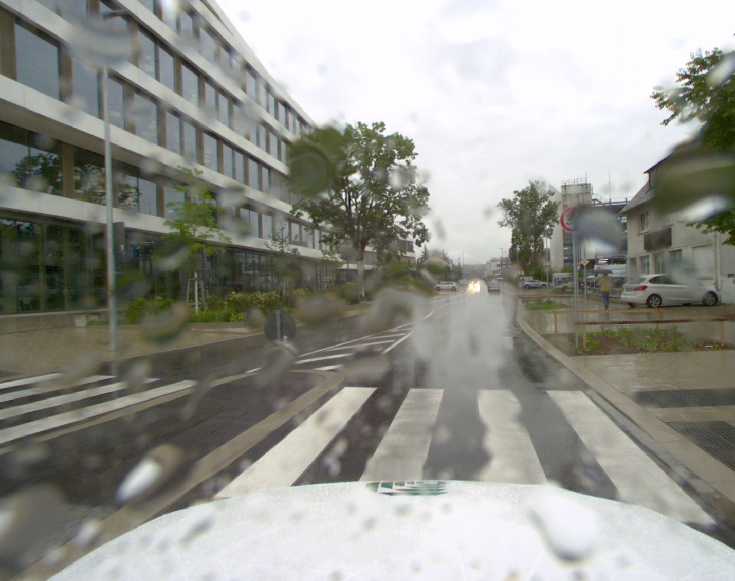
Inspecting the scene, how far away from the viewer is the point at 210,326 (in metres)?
16.8

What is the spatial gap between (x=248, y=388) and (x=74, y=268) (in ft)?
165

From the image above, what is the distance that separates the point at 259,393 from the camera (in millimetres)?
6897

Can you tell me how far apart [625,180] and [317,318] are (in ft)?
45.5

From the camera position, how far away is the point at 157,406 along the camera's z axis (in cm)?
623

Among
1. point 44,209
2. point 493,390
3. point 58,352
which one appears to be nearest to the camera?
point 493,390

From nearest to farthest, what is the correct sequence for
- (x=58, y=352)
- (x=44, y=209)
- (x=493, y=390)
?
(x=493, y=390) → (x=58, y=352) → (x=44, y=209)

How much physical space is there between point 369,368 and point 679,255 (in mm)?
26760

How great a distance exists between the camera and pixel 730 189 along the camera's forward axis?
53.4 feet

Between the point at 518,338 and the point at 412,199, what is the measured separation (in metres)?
24.7

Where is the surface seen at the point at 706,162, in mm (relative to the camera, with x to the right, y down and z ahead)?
(12118, -4500, 17012)

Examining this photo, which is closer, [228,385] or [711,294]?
[228,385]

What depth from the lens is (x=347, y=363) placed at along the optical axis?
30.9 feet

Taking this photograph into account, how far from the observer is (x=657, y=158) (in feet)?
34.0

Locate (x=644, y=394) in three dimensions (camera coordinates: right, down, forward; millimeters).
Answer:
(3667, 1350, 6339)

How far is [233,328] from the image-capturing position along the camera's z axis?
54.6 feet

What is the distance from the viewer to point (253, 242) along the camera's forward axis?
49.7 metres

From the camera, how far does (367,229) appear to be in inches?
1541

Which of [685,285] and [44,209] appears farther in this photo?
[44,209]

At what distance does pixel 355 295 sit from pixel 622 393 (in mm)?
26290

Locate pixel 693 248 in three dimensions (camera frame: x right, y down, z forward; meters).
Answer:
(17.76, -2.23, 25.93)

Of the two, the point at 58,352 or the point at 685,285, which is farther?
the point at 685,285

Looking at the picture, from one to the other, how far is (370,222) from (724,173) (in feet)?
89.2
